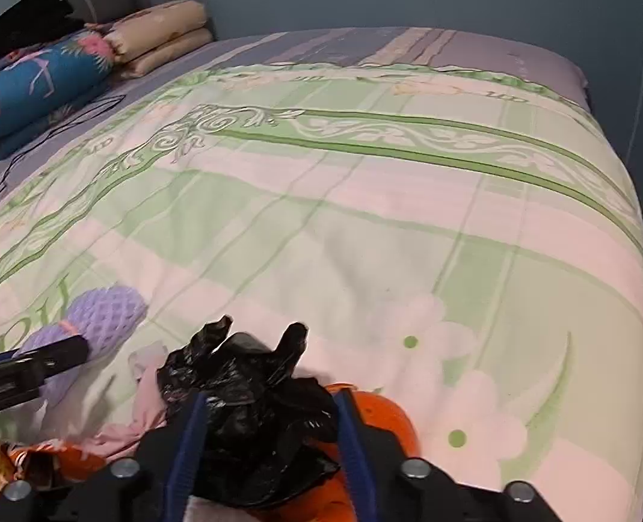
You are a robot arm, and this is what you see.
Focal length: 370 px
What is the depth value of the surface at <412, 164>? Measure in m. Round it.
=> 0.35
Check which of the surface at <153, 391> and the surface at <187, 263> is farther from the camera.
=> surface at <187, 263>
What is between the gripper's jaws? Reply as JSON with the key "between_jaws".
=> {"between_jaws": "crumpled black plastic bag"}
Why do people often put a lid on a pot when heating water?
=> A lid traps heat and steam, so the water boils sooner.
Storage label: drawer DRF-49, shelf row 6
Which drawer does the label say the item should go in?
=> Drawer DRF-49
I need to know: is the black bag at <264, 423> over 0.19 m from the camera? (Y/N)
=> N
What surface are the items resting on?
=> A bed with a floral cover
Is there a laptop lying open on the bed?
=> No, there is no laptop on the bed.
